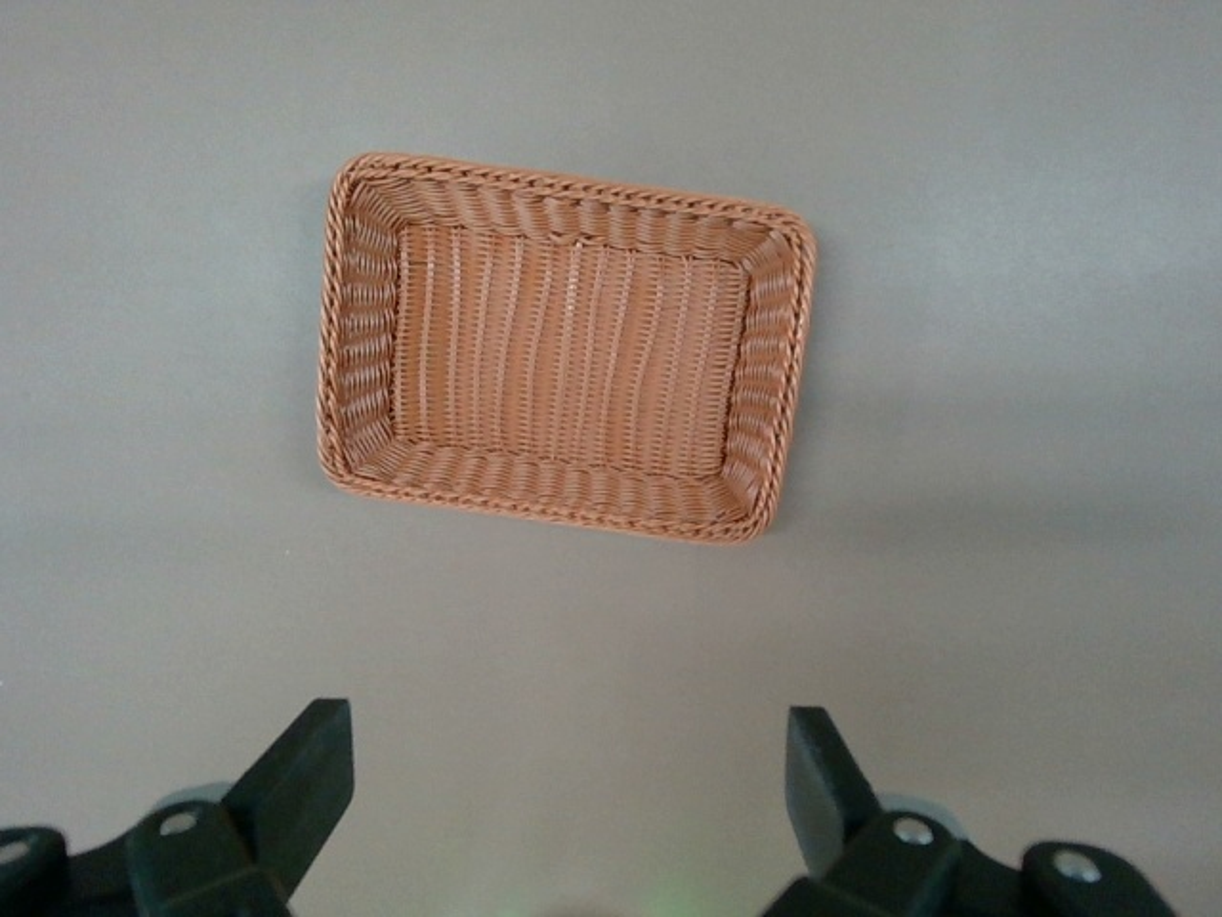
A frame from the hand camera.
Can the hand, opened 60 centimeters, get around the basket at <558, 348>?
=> Yes.
